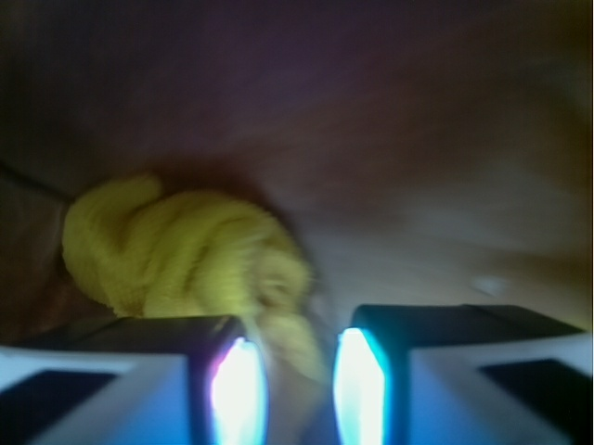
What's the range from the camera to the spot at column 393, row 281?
roughly 105 mm
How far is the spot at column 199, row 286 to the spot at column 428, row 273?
roughly 75 mm
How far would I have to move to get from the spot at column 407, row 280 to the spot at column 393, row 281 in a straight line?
roughly 5 mm
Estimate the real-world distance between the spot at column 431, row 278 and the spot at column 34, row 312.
roughly 141 mm
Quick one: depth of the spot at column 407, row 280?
roughly 104 mm
